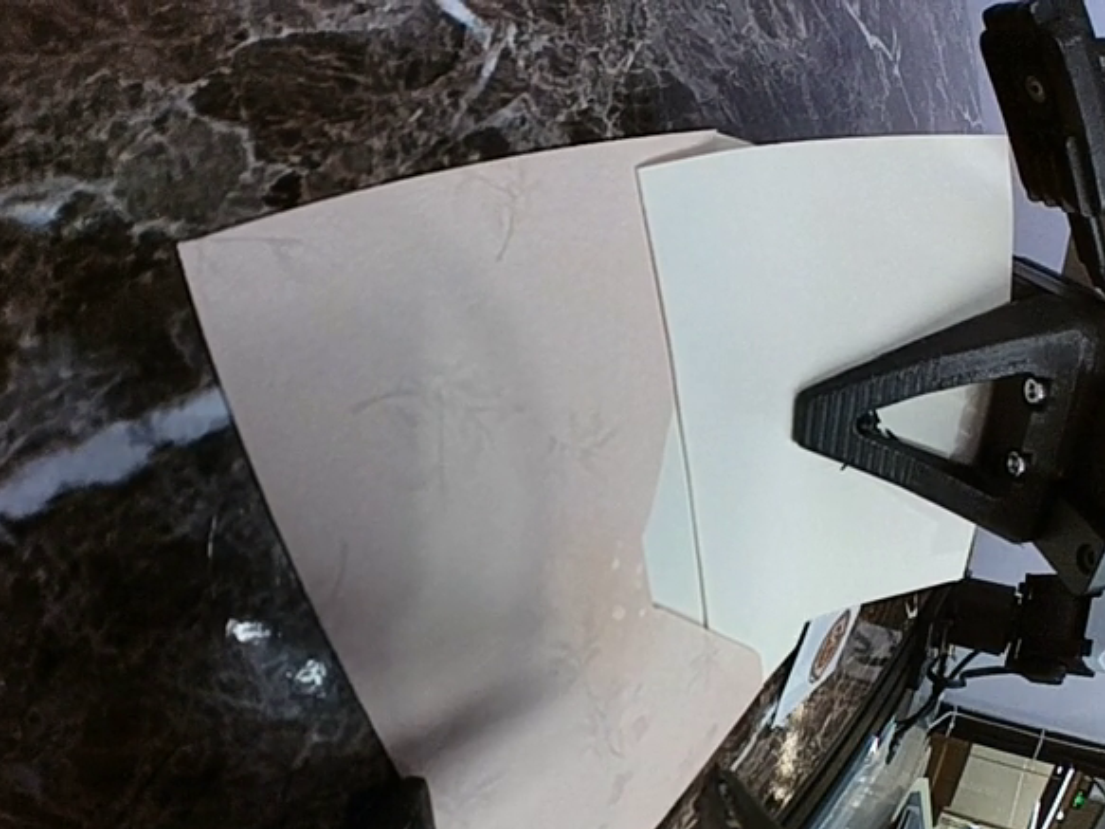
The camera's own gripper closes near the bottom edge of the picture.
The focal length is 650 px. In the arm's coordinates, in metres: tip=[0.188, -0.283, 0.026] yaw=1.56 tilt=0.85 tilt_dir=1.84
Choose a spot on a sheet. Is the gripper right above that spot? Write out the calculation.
Sheet: pixel (440, 346)
Where the gripper would land: (491, 756)
Offset right in the picture ≈ -0.006 m
Offset up in the picture ≈ 0.069 m
Picture right, in the arm's axes = (cos(yaw), sin(yaw)) = (cos(1.56), sin(1.56)) = (0.011, 1.000)
Picture up, in the arm's axes = (-sin(yaw), cos(yaw)) = (-1.000, 0.011)
Move = offset right * picture right + offset up * picture up = -0.006 * (0.011, 1.000) + 0.069 * (-1.000, 0.011) = (-0.069, -0.005) m
Goal = tip + move = (0.188, -0.283) + (-0.069, -0.005) = (0.119, -0.288) m
Length of the move = sqrt((-0.069)^2 + (-0.005)^2) = 0.069 m
Lined up (within 0.02 m)? 0.069 >= 0.02, so no
